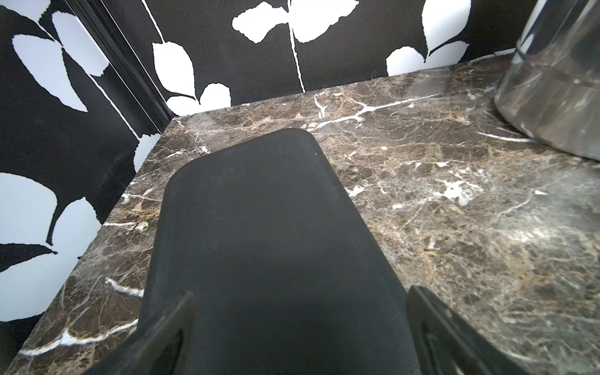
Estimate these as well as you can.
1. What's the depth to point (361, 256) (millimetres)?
177 mm.
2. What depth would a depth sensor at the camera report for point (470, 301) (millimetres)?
144 mm.
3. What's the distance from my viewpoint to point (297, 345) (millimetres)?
146 mm.
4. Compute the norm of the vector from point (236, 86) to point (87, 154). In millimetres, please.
251 mm.
